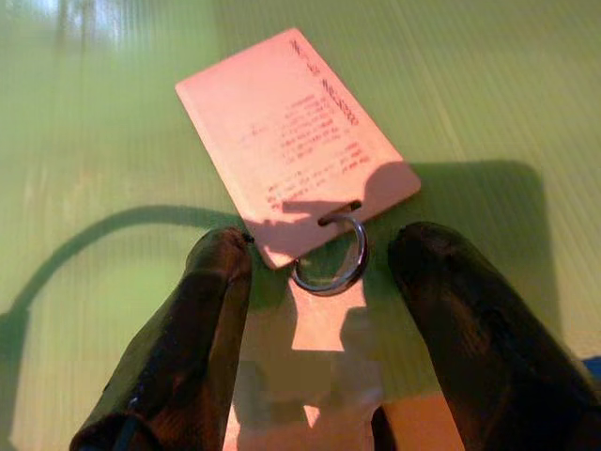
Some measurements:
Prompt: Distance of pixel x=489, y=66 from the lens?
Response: 5.1 inches

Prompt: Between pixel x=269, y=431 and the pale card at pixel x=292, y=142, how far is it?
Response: 3.2 inches

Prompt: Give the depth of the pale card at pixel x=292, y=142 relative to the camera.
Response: 4.7 inches

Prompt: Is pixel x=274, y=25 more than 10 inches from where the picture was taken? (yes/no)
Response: no

